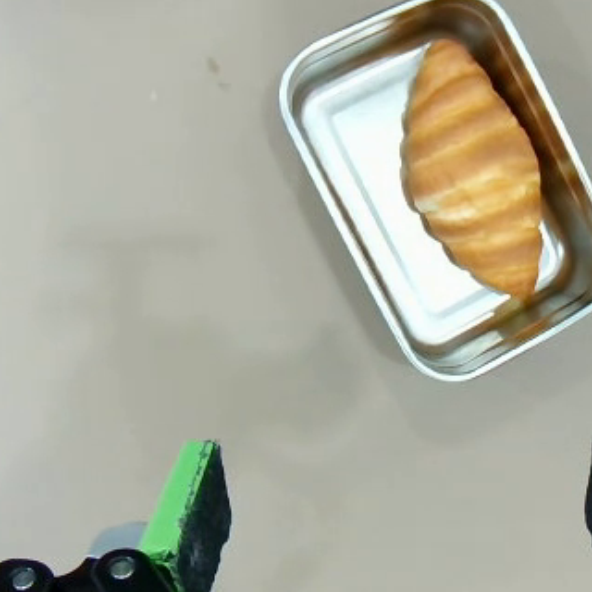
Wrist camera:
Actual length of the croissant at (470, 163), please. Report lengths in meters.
about 0.126 m
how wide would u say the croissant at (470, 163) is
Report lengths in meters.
about 0.068 m
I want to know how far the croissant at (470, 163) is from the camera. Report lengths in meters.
about 0.339 m
